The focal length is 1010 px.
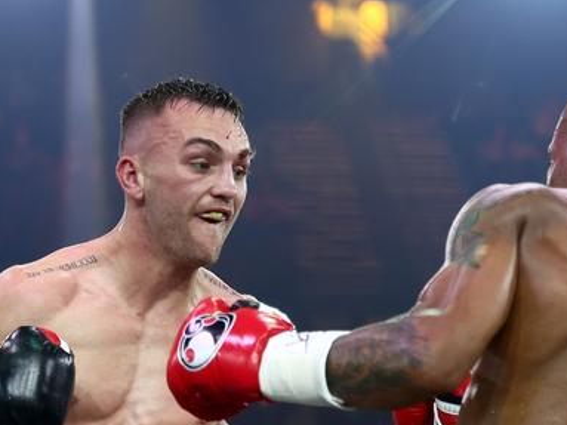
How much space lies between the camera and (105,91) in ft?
16.9

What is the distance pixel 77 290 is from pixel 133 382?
24 centimetres

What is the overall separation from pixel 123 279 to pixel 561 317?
1.20m

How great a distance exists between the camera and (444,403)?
2072 millimetres

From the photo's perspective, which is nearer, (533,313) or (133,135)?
(533,313)

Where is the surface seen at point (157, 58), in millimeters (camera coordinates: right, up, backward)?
(-645, 791, -5240)

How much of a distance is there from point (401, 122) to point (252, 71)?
0.81 m

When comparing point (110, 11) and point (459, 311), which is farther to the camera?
point (110, 11)

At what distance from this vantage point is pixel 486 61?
17.2 ft

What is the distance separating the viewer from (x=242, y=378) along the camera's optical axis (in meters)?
1.46

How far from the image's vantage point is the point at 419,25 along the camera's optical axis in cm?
530

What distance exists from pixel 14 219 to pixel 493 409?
3926 mm

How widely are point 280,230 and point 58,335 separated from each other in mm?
2948

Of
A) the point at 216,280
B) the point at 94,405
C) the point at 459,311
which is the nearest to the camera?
the point at 459,311

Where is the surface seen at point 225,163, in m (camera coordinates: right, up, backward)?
(-0.13, 0.11, -2.33)

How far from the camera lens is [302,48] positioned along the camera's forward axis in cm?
530

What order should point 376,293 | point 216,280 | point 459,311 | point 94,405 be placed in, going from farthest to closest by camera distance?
point 376,293
point 216,280
point 94,405
point 459,311

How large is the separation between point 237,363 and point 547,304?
450 millimetres

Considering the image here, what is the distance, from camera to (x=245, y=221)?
504cm

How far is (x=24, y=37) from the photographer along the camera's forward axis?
5193 millimetres

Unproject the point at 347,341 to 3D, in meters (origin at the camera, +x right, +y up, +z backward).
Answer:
(0.09, -0.18, -1.43)

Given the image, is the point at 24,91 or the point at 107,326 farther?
the point at 24,91

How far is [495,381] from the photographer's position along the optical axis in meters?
1.46
